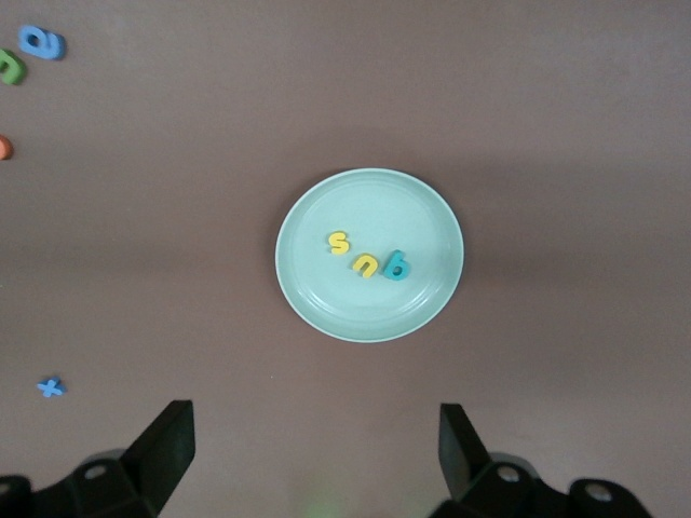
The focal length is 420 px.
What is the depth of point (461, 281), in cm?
48.3
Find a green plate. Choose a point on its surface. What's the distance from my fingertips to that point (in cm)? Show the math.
Where the fingertips would meet: at (320, 412), depth ≈ 16.4 cm
Green plate: at (387, 213), depth ≈ 44.4 cm
Ahead = object depth − fingertip depth = 44.4 − 16.4 = 28.0 cm
Right of the fingertips ≈ 5.2 cm
Down from the fingertips ≈ -11.0 cm
Straight-line distance = √(ahead² + right² + down²) = √(28.0² + 5.2² + (-11.0)²) = 30.5 cm
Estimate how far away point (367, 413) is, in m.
0.555
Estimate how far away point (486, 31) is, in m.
0.385
